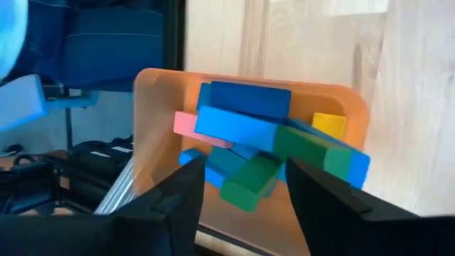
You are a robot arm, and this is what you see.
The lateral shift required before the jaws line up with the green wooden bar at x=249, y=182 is 0.4cm to the right.
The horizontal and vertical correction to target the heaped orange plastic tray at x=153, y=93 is 8.0cm to the left and 1.0cm up.
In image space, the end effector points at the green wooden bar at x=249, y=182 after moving down.
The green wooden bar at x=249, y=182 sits 15.2cm from the camera.
